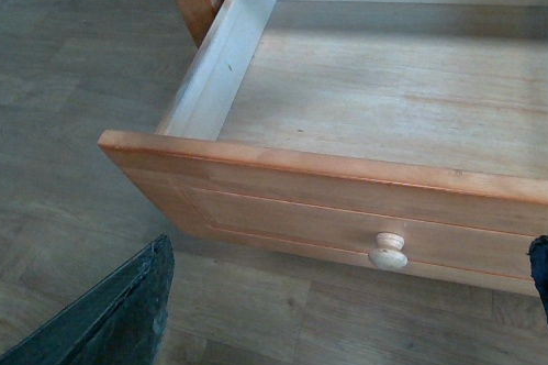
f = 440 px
gripper-frame in-plane gripper move to the round pale knob at [387, 252]: Right 4.1 cm / down 12.2 cm.
the drawer at [417, 89] left-right offset relative to the gripper: Right 9.0 cm.
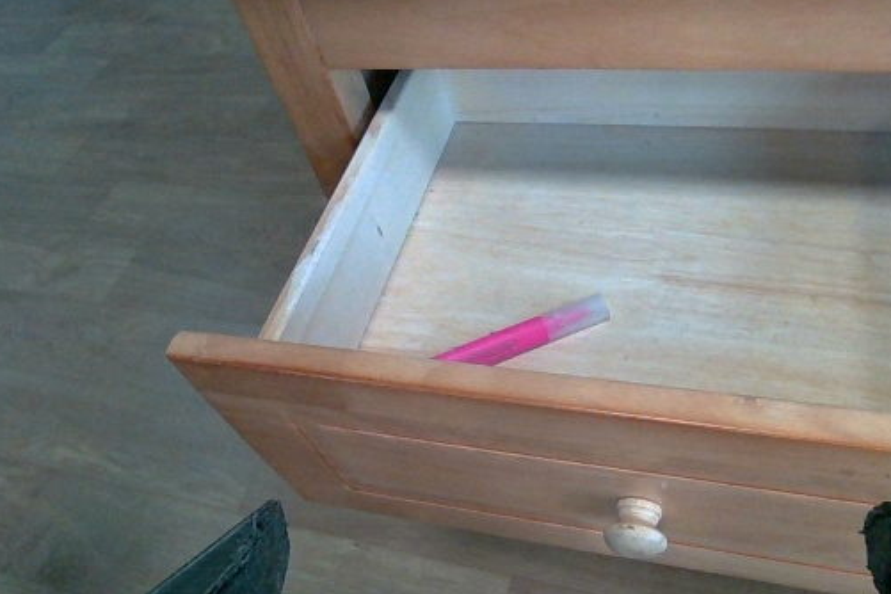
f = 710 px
the drawer at [683, 452] left-right offset relative to the gripper: Right 5.2 cm.
